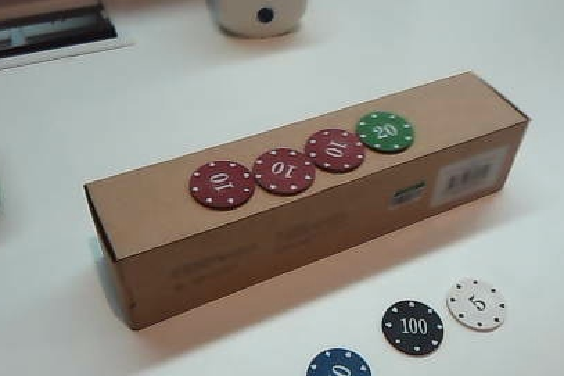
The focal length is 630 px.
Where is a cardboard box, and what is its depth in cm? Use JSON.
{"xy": [178, 254], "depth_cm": 35.6}
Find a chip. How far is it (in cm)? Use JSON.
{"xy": [338, 373], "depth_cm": 37.6}
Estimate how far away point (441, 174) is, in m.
0.432
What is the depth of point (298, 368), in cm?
37.8
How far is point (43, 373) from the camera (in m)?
0.366
